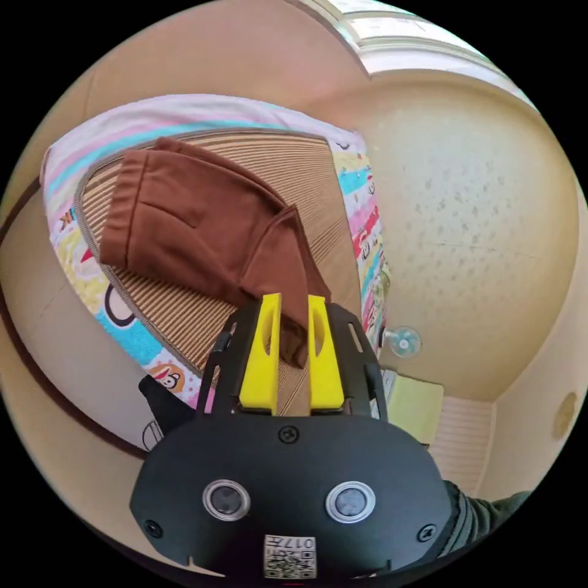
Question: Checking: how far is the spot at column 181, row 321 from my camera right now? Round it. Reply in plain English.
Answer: The spot at column 181, row 321 sits about 24 cm away.

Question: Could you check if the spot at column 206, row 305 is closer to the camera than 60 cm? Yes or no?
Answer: yes

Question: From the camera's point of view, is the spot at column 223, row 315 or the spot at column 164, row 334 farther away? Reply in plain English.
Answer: The spot at column 223, row 315, by depth.

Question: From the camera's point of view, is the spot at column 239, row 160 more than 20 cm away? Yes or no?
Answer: yes

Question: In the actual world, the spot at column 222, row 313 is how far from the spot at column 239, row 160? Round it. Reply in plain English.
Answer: Somewhere around 33 cm.

